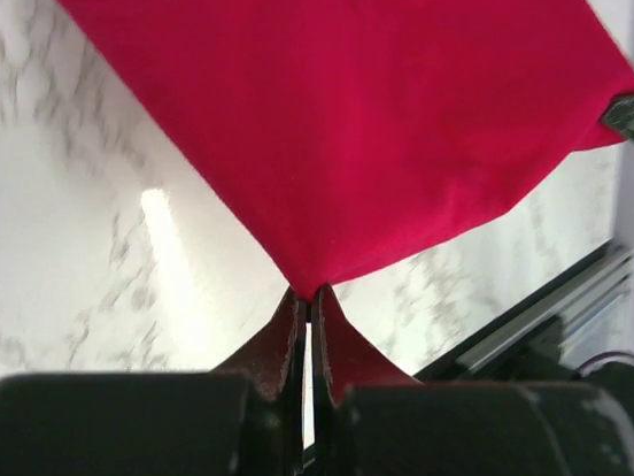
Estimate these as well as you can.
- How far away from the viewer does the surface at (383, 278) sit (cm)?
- 36 cm
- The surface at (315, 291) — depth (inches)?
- 5 in
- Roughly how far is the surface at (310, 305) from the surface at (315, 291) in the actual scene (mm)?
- 12 mm
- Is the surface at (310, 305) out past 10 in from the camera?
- No
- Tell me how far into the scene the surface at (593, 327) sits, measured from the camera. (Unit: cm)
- 63 cm
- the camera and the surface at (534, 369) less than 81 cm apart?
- Yes
